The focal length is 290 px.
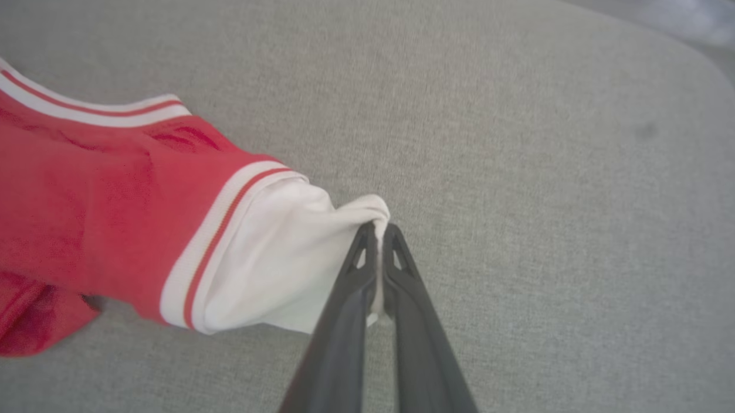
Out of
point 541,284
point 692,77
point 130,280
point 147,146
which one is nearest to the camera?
point 130,280

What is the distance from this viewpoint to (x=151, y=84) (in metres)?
0.185

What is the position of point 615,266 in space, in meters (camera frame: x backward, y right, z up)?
(-0.179, 0.156, -0.038)

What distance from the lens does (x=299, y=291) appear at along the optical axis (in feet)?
0.390

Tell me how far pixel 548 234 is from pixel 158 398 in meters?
0.236

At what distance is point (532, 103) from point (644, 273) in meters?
0.133

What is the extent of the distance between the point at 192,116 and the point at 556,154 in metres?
0.233

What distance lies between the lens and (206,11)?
0.207 m

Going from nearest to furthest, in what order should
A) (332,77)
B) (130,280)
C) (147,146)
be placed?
1. (130,280)
2. (147,146)
3. (332,77)

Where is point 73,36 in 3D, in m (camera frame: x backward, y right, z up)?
(-0.193, -0.208, 0.121)

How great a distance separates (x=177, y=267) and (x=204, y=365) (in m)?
0.069

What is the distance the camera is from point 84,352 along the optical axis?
147mm

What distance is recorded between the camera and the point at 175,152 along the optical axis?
145 millimetres

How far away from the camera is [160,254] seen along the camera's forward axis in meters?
0.117

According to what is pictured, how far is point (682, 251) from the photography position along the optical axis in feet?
0.617

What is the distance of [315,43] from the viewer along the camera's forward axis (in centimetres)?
20.4

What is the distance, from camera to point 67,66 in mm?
185

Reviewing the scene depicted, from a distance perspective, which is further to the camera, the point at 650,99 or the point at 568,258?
the point at 650,99

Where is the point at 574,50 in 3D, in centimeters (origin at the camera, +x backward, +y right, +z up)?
(-22.7, 16.7, 12.6)

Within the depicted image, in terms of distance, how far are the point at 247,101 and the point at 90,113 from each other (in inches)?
3.74

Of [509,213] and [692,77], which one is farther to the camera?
[692,77]

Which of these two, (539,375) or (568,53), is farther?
(568,53)

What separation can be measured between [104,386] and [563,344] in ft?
0.818
